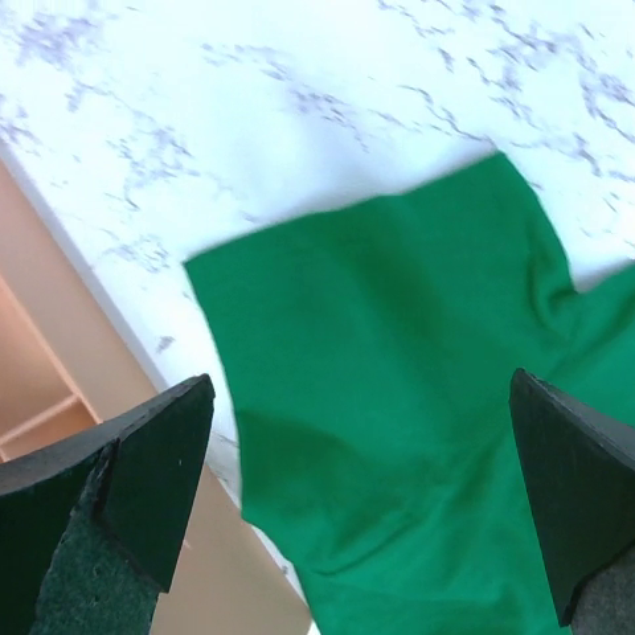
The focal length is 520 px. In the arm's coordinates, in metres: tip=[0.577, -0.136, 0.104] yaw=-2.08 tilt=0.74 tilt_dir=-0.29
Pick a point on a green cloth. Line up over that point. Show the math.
Green cloth: at (376, 323)
Where the gripper would land: (396, 334)
Offset right in the image ≈ -0.008 m
Offset up in the image ≈ 0.005 m
Image right, in the arm's axes = (cos(yaw), sin(yaw)) = (cos(-2.08), sin(-2.08)) = (-0.487, -0.873)
Image up, in the arm's axes = (-sin(yaw), cos(yaw)) = (0.873, -0.487)
Move = offset right × image right + offset up × image up = -0.008 × (-0.487, -0.873) + 0.005 × (0.873, -0.487) = (0.008, 0.005) m
Goal = tip + move = (0.577, -0.136) + (0.008, 0.005) = (0.585, -0.131) m
Length of the move = √(0.008² + 0.005²) = 0.009 m
Lined up before the move (within 0.02 m)? 0.009 < 0.02, so yes
